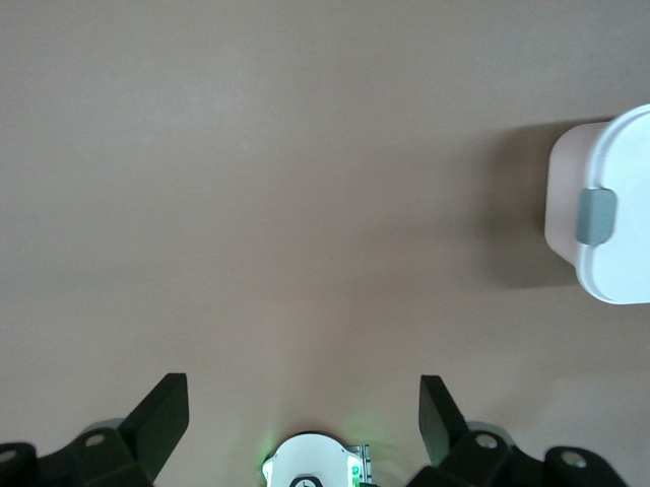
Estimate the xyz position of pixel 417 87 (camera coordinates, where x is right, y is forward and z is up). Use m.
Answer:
(0.127, 0.554, 0.226)

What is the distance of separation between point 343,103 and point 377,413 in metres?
0.537

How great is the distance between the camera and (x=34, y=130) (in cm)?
57.1

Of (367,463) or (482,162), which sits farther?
(367,463)

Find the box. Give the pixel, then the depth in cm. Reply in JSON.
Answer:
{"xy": [610, 209], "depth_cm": 44.4}

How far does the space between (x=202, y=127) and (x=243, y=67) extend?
0.336ft

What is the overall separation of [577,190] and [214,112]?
491 millimetres

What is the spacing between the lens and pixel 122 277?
63.9 cm

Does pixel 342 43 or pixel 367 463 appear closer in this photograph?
pixel 342 43

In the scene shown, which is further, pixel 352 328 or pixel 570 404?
pixel 570 404

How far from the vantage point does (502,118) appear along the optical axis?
566 millimetres

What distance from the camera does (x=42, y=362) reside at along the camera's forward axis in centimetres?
68.7

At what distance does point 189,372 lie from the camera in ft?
2.274

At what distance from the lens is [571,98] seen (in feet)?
1.830

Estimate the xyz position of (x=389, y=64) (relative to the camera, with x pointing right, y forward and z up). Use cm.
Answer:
(8.5, 54.5, 25.5)

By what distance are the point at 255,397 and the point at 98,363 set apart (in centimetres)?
28.3

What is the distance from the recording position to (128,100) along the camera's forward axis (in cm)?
55.9

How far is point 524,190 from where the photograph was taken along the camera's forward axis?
1.957ft
